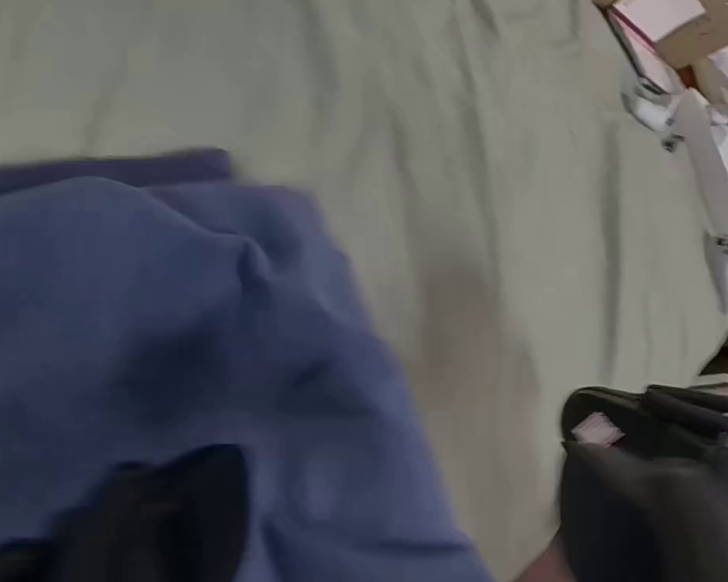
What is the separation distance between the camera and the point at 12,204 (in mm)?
125

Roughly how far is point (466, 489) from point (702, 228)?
0.62 m

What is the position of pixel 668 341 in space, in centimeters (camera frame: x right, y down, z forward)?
(31.1, 5.7, 38.4)

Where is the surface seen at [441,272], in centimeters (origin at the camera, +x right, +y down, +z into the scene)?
(4.1, -1.0, 23.4)

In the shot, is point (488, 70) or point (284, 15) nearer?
point (284, 15)

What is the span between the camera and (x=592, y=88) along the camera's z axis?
42.5 centimetres

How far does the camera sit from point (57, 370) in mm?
128

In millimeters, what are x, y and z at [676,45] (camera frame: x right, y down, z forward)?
(691, -544, 723)

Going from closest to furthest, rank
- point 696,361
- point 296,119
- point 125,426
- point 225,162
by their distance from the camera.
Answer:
point 125,426 < point 225,162 < point 296,119 < point 696,361

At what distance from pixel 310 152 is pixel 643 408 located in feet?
0.68

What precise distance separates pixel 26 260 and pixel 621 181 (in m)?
0.47

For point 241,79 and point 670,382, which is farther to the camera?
point 670,382

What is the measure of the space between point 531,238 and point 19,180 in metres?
0.29

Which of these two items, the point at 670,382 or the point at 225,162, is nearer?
the point at 225,162

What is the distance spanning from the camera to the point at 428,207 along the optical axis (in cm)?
24.0

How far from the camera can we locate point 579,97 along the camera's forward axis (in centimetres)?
39.5

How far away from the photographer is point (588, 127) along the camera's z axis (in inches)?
15.06

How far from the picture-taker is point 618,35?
1.902 feet

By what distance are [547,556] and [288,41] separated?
33.7 cm

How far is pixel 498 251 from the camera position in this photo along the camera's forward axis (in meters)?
0.26

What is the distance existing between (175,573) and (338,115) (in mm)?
210

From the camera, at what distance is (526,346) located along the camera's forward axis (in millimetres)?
257

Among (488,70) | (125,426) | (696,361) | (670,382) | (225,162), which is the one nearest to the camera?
(125,426)
